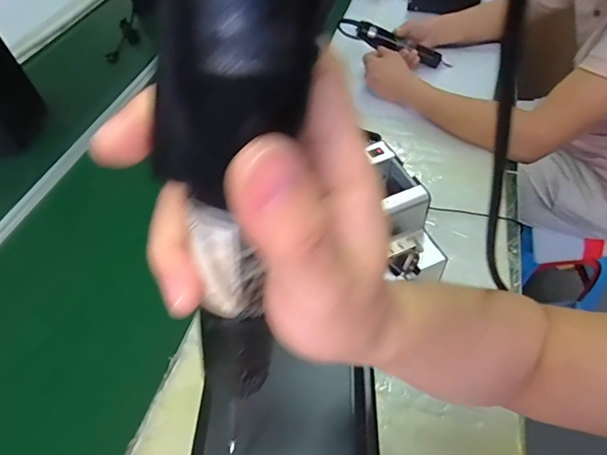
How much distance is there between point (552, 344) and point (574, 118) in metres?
0.62

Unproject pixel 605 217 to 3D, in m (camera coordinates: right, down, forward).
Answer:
(0.626, -0.021, 0.888)

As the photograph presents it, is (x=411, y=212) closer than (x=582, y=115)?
Yes

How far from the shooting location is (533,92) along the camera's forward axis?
1093mm

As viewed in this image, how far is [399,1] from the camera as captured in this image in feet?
3.78

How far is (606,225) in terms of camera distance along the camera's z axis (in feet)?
3.02

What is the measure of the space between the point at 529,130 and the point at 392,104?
10.55 inches

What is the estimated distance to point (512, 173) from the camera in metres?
0.75

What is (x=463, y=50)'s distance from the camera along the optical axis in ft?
3.08

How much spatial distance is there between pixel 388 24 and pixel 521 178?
64.6 centimetres

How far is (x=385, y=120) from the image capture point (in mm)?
885

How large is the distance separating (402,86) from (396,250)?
1.432 ft

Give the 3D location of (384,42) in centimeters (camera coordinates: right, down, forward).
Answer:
(18.0, -41.1, 93.6)

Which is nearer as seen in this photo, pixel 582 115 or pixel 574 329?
pixel 574 329

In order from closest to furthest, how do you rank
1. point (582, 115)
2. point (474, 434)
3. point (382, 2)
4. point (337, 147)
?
point (337, 147)
point (474, 434)
point (582, 115)
point (382, 2)

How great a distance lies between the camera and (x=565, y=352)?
31.3cm

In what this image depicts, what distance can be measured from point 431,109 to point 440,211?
0.24 metres

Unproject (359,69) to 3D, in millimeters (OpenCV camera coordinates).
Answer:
(116, -329, 875)

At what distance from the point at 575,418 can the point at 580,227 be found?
0.78m

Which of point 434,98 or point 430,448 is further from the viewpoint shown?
point 434,98

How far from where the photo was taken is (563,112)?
764mm

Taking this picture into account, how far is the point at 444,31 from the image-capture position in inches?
40.10

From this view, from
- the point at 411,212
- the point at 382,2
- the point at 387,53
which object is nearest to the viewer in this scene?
the point at 411,212
